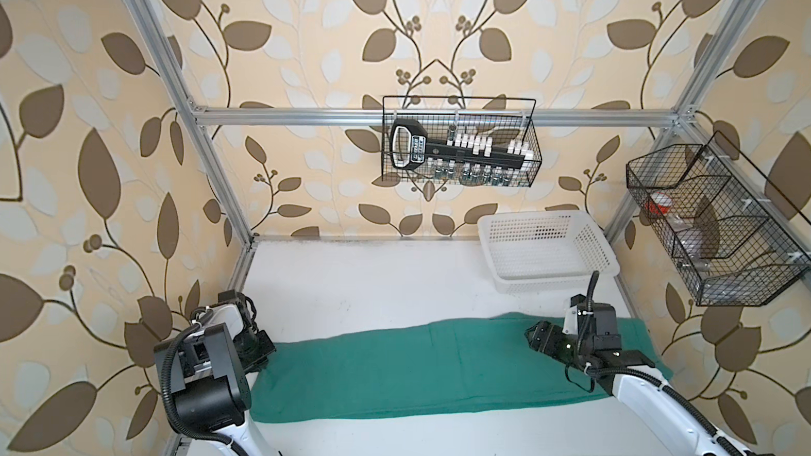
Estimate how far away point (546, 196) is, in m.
1.14
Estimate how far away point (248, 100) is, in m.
0.93
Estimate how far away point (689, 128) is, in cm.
88.9
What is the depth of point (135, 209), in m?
0.78
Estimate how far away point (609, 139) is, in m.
1.00
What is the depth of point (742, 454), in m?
0.43
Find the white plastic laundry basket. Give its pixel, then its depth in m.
(556, 250), 1.198 m
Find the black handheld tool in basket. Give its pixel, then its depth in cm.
(411, 146), 86.1 cm
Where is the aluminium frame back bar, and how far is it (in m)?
(204, 117), 0.927 m
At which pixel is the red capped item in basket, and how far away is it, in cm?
(659, 200), 89.0 cm
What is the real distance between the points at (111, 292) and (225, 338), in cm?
35.1
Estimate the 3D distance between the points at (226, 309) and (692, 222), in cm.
99.3
